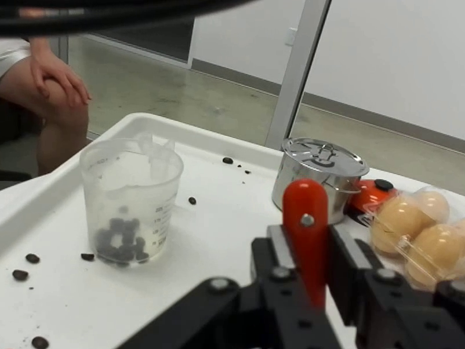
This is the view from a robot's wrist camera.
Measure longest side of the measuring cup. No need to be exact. 11 cm
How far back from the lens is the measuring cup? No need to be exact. 32 cm
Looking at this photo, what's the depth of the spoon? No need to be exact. 16 cm
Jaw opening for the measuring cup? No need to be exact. 7 cm
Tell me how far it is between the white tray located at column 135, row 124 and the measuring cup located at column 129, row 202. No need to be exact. 26 cm
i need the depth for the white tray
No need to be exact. 55 cm
